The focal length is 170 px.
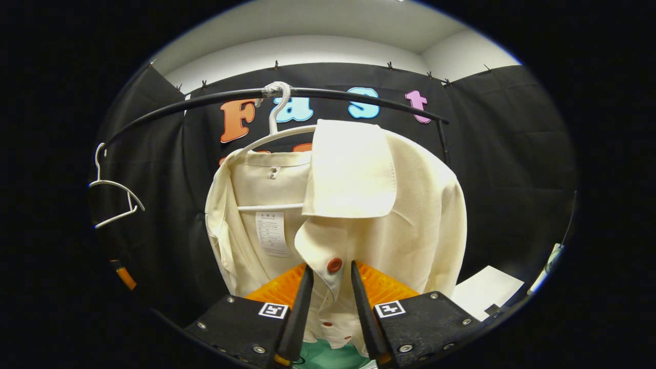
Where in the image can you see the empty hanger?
[115,192]

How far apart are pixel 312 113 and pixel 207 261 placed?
125.8cm

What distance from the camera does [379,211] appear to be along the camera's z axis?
0.11 m

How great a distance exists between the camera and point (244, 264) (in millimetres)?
225

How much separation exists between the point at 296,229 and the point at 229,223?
11.5cm

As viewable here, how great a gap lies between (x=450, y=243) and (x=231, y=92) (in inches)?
14.01

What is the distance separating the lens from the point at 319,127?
0.509 ft

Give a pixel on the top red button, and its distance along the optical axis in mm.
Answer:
[334, 265], 122 mm

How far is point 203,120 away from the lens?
77.3cm

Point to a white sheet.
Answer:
(484,292)

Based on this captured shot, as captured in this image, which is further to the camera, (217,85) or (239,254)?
(217,85)

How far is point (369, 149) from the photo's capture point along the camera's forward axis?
135 millimetres

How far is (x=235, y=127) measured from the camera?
2.648 feet

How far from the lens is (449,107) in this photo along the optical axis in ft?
3.00

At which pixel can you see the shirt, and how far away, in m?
(369, 204), 0.117 m

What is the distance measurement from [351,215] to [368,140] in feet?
0.26

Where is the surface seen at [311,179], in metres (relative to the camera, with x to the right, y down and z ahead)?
(-0.014, -0.008, 0.129)

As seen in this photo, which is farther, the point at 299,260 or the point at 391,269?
the point at 299,260

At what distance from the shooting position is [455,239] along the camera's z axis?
0.12 meters

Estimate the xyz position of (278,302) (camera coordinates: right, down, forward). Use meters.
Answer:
(-0.030, 0.076, 0.069)

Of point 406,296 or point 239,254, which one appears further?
point 239,254
